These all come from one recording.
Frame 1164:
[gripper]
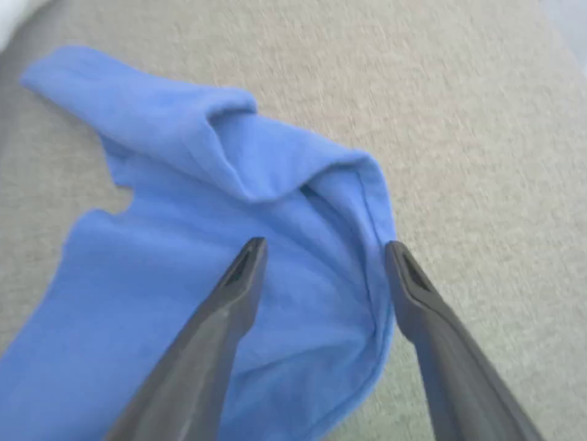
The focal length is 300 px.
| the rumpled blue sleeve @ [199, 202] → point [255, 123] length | 0.039 m |
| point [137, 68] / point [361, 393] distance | 0.163 m |
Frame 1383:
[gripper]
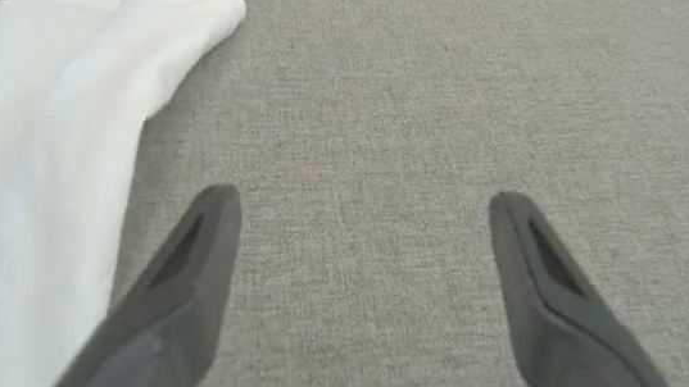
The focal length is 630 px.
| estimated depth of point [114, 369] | 0.073 m |
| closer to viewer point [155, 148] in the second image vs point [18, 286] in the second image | Point [18, 286] in the second image |
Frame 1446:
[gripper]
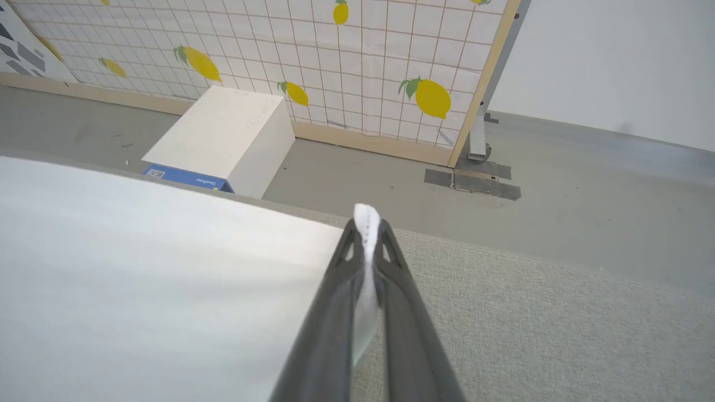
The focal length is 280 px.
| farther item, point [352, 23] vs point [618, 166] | Point [618, 166] |
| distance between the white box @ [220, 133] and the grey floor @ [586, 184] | 0.928 m |
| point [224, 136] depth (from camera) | 0.637 m |
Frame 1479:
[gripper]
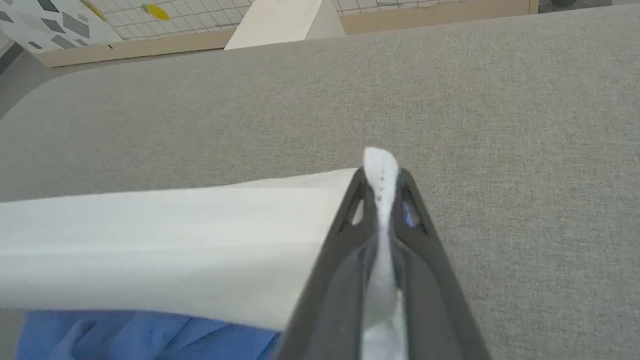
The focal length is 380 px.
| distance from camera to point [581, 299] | 0.182 m |
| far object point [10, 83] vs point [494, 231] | Point [10, 83] |
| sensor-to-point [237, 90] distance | 0.394 m |
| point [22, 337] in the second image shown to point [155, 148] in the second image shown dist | 0.075 m |
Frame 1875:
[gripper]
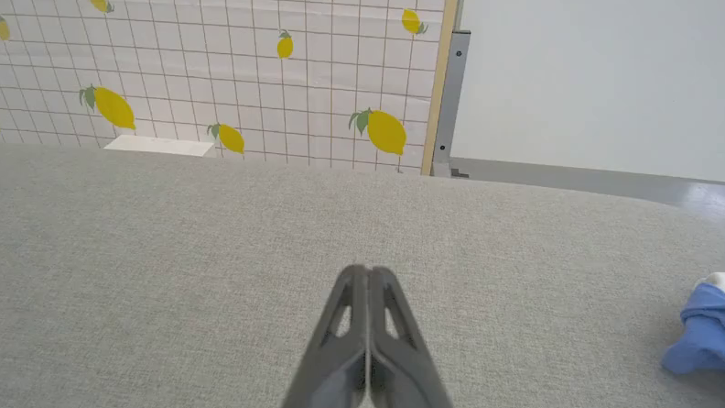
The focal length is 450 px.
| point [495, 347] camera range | 0.259 m |
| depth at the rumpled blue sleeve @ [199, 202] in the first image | 0.119 m |
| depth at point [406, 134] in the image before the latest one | 0.277 m |
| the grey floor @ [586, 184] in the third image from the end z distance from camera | 0.705 m |
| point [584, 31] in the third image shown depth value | 0.564 m |
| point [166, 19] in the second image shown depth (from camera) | 0.209 m |
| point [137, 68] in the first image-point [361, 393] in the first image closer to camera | Point [361, 393] in the first image |
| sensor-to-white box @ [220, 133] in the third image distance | 0.645 m |
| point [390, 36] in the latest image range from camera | 0.840 m |
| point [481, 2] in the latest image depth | 0.949 m |
